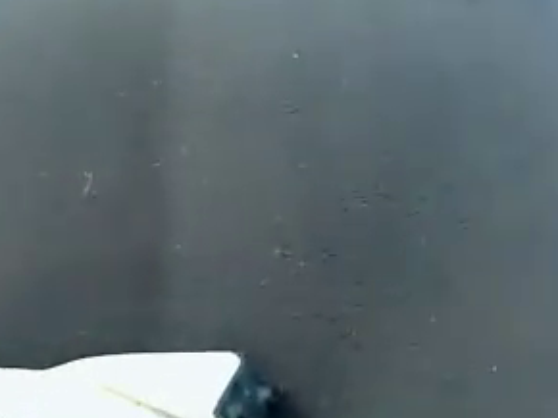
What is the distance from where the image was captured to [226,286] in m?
0.158

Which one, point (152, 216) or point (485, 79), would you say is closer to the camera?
point (152, 216)

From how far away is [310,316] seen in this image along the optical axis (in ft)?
0.504

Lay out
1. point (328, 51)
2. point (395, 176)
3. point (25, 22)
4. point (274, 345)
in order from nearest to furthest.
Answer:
point (274, 345) → point (395, 176) → point (328, 51) → point (25, 22)

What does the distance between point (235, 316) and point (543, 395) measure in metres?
0.144

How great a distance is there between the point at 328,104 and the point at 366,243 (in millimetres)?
66

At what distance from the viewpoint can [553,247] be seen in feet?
0.530

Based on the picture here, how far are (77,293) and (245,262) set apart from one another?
0.244ft

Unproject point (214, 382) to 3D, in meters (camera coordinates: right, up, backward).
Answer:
(-0.018, -0.049, -0.108)

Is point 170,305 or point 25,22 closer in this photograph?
point 170,305

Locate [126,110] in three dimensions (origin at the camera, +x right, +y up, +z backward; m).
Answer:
(-0.072, 0.050, -0.186)

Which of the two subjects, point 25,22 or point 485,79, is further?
point 25,22

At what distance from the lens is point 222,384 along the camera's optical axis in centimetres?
10.8

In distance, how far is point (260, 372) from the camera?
5.79 inches

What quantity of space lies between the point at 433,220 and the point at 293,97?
0.082 metres

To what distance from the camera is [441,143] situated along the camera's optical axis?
0.580ft

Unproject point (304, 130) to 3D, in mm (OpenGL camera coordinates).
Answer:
(12, 35, -179)

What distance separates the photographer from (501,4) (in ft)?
0.687

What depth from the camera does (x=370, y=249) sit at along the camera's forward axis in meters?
0.162

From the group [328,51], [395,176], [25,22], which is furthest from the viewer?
[25,22]

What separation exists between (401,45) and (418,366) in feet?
0.507

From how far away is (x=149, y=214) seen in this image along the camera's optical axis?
0.168m

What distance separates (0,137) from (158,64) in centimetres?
9.7
